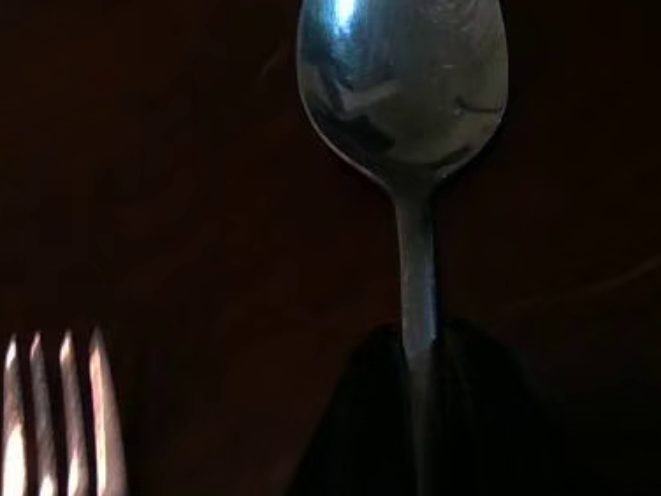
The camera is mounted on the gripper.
### depth of pixel x=81, y=108
1: 9.2 cm 2: 5.7 cm 3: 14.8 cm 4: 23.9 cm
3

### Please compute the straight-line distance between the spoon at x=403, y=25 and the fork tines at x=78, y=459.
1: 2.4 cm 2: 8.9 cm 3: 4.6 cm
2

### Quick sanity check: the spoon at x=403, y=25 more than 5 cm out from the camera?
1: Yes 2: No
1

### What distance is pixel x=319, y=308 from the camera at?
1: 24.0 cm 2: 11.8 cm 3: 48.6 cm 4: 5.9 cm
2

### What's the camera depth reading for pixel x=136, y=23?
1: 44.8 cm 2: 9.1 cm 3: 15.5 cm 4: 26.3 cm
3

